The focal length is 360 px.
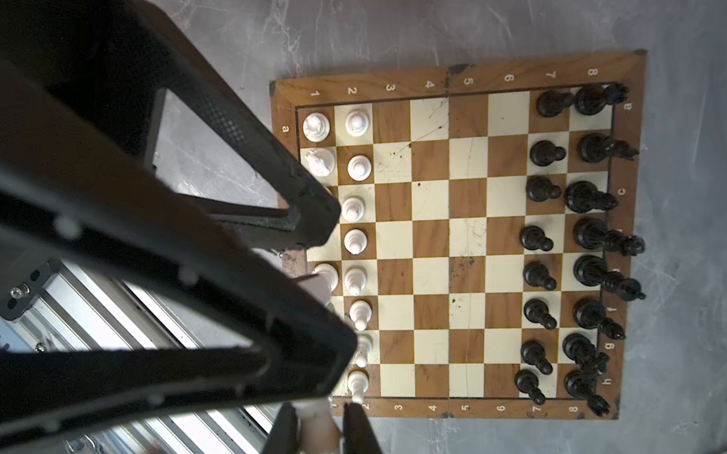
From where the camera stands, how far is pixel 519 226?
26.1 cm

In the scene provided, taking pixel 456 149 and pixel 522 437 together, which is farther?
pixel 522 437

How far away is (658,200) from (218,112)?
0.999 feet

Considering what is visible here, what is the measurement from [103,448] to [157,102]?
0.352 metres

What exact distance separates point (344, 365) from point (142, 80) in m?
0.083

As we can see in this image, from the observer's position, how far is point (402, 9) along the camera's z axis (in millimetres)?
248

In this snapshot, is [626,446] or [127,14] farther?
[626,446]

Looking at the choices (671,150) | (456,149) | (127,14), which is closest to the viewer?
(127,14)

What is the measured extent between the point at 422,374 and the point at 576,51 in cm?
23.6

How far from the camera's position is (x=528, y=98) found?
0.246m

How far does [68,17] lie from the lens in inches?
2.74

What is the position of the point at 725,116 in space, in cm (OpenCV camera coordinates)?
(23.7, -6.9, 26.8)

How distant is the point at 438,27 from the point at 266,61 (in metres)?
0.121

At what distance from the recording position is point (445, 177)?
25.4 centimetres

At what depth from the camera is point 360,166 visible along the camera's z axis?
0.243 m

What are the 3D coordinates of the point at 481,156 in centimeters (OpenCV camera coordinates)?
(7.7, -4.5, 25.2)

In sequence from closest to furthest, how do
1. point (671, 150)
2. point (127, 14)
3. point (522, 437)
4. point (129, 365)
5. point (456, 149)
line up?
point (129, 365), point (127, 14), point (456, 149), point (671, 150), point (522, 437)

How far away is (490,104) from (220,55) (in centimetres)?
19.1

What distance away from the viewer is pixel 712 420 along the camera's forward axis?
308 millimetres

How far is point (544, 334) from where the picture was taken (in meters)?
0.277

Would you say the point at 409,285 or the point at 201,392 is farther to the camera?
the point at 409,285

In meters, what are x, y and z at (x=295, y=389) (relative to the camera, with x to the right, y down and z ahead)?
(-0.013, 0.028, 0.065)

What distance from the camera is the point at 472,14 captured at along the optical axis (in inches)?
9.84
